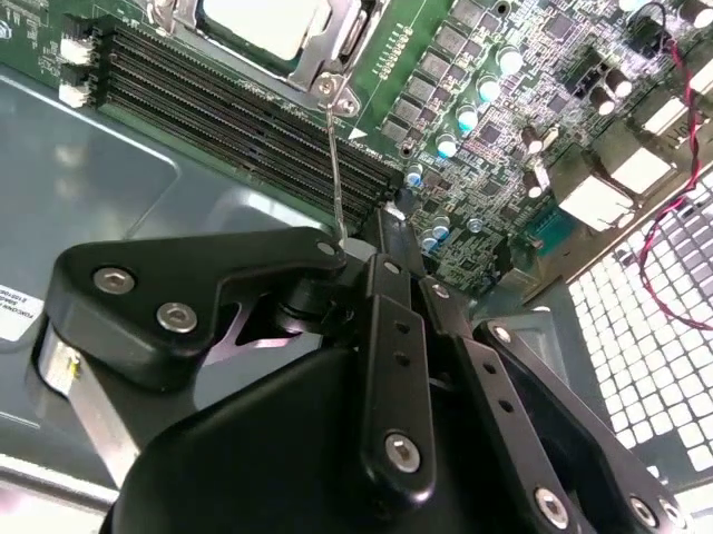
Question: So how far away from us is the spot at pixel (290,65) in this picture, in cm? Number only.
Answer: 17.8

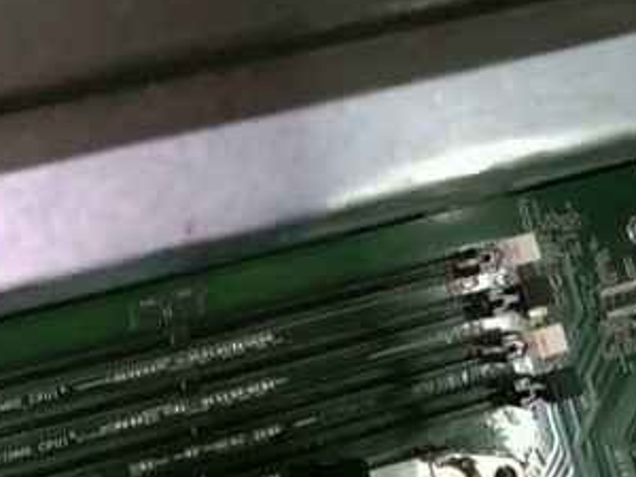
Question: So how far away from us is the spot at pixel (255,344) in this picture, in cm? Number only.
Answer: 19.6

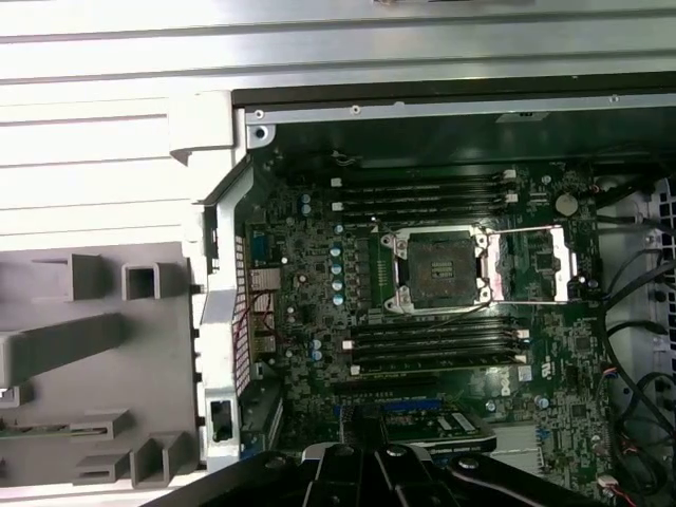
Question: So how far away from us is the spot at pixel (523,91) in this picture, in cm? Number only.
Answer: 21.7

